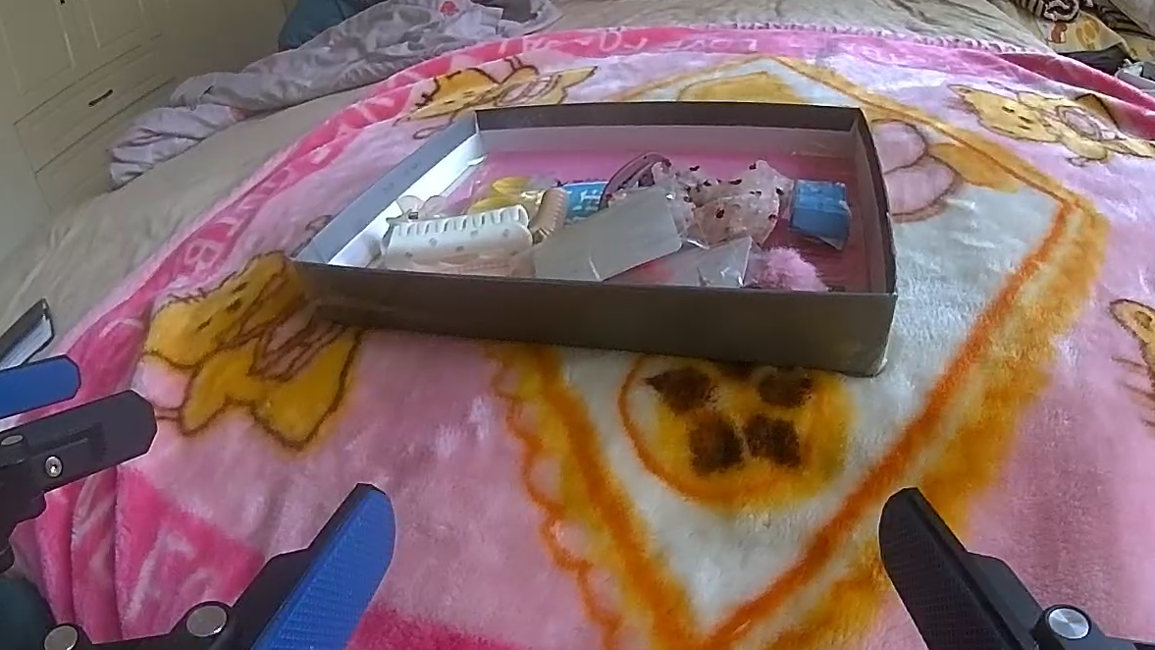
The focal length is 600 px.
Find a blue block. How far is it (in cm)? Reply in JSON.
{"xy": [818, 211], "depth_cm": 29.0}
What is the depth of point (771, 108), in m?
0.398
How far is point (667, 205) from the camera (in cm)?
26.4
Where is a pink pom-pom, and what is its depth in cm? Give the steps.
Pixel: (780, 269)
Endpoints: (755, 265), (818, 272)
Apparent size = sqrt((818 - 755)**2 + (272 - 265)**2) = 63 px
Physical size ~ 2.7 cm
Distance = focal length * physical size / apparent size = 600 * 2.7 / 63 = 25.7 cm
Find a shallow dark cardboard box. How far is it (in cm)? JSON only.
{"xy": [748, 326], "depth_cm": 23.8}
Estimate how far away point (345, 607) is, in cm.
8.7
